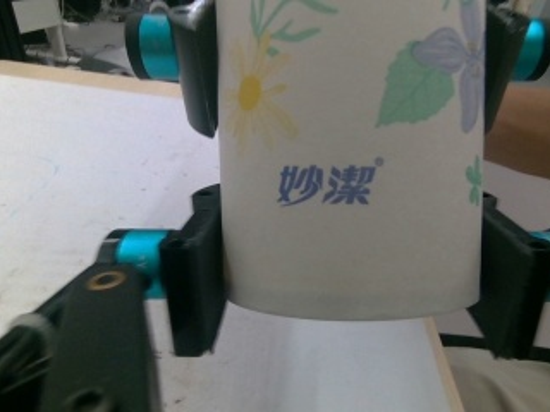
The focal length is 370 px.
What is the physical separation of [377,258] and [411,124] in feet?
0.08

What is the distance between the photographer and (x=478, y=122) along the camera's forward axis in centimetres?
7.3

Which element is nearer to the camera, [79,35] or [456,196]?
[456,196]

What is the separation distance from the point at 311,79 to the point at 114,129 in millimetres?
410

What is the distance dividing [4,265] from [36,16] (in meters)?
2.45

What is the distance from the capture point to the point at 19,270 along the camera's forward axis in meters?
0.25

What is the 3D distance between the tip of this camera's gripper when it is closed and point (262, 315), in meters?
0.14

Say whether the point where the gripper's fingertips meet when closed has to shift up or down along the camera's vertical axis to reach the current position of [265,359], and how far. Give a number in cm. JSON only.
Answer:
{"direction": "down", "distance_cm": 8.0}

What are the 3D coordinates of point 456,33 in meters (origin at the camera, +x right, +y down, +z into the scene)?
(0.033, -0.032, 0.065)

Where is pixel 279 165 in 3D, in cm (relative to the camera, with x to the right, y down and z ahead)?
(0.1, -0.7, 6.9)

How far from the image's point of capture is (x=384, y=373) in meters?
0.21

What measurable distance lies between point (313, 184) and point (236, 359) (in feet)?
0.56

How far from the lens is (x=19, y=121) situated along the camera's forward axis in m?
0.42

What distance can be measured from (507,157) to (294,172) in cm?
28.2

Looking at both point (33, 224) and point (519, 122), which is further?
point (33, 224)

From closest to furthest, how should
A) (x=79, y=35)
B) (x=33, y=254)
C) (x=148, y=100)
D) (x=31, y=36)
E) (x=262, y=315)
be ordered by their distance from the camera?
(x=262, y=315) → (x=33, y=254) → (x=148, y=100) → (x=31, y=36) → (x=79, y=35)

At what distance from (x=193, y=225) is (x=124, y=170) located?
30.6 centimetres

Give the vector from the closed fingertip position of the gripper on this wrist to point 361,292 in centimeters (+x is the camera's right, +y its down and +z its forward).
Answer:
(-0.4, 1.0, -4.4)

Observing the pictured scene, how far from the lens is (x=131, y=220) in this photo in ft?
0.99

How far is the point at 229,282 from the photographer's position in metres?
0.08

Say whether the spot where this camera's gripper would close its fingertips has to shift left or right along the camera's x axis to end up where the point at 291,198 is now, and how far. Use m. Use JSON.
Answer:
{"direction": "left", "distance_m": 0.017}

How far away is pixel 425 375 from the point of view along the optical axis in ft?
0.69

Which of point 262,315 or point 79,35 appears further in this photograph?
point 79,35

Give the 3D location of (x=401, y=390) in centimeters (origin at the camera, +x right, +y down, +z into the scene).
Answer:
(7.0, 10.2, 20.0)

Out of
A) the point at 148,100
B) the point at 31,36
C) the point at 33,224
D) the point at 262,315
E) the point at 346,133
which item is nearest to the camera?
the point at 346,133

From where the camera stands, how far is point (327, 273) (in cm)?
6.8

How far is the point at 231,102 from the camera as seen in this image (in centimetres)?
7.5
